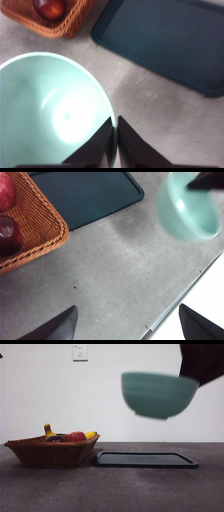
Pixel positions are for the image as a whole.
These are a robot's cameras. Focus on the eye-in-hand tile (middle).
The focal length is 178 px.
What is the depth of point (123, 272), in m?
0.387
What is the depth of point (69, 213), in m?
0.390
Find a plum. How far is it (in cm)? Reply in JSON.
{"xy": [9, 235], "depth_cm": 27.1}
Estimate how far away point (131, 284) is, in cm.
38.3
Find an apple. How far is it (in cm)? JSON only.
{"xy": [6, 191], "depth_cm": 28.5}
